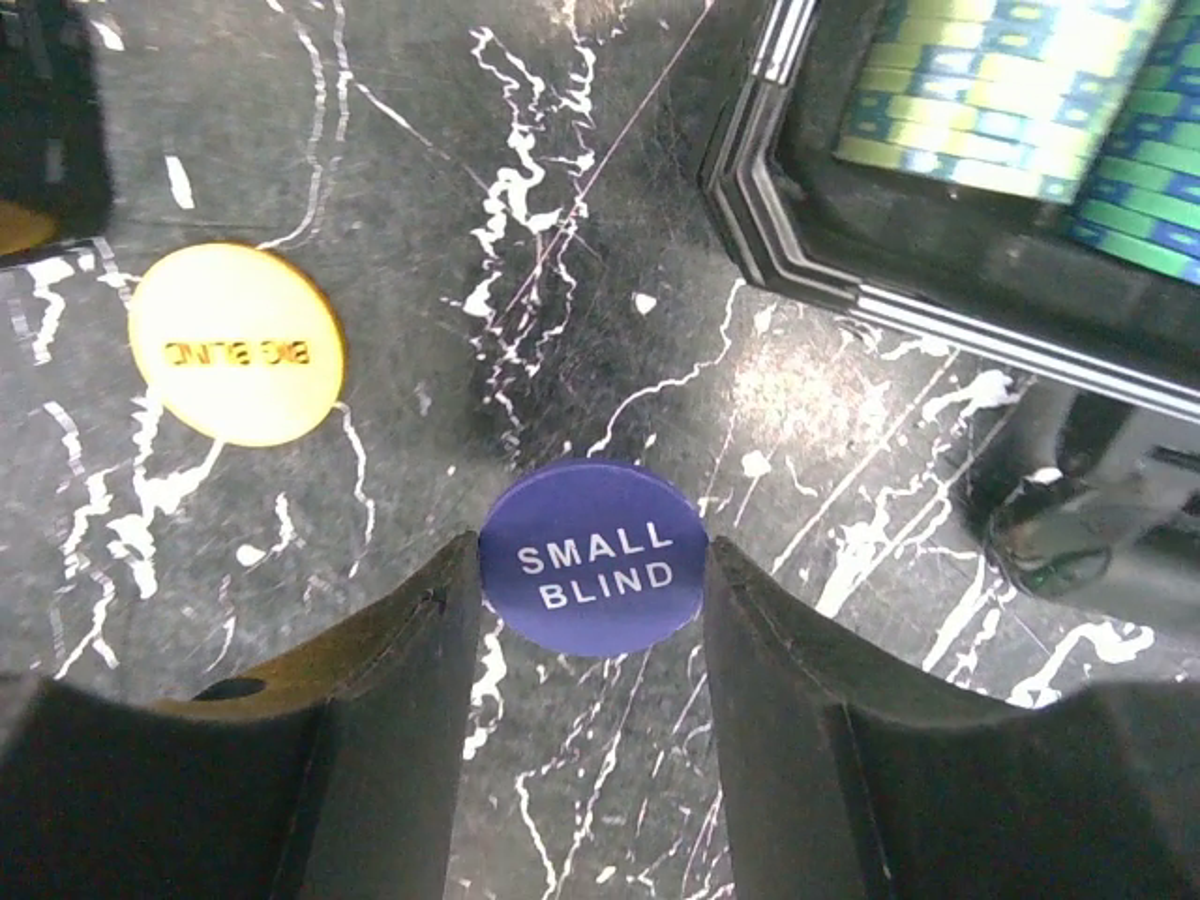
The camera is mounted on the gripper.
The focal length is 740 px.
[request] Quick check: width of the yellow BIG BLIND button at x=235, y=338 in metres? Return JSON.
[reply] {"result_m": 0.049}
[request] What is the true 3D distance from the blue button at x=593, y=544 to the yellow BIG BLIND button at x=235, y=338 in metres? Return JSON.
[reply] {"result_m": 0.095}
